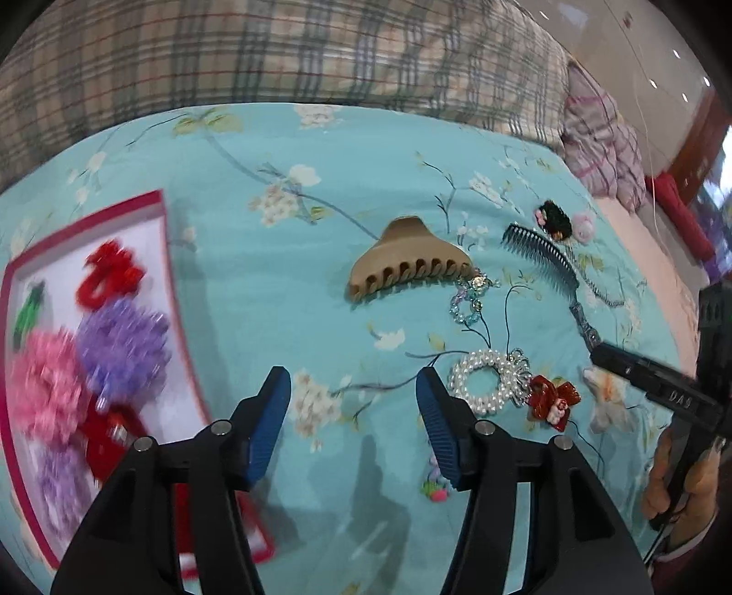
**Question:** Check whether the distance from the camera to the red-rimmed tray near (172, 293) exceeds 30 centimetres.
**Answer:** no

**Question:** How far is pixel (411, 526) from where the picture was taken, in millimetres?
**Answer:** 144 millimetres, roughly.

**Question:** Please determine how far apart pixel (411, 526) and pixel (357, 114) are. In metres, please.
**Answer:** Approximately 0.437 metres.

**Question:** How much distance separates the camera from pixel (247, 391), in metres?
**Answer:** Looks like 0.170 metres.

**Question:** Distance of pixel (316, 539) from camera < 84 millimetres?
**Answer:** no

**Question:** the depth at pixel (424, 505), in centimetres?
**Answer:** That's 15.4 centimetres.

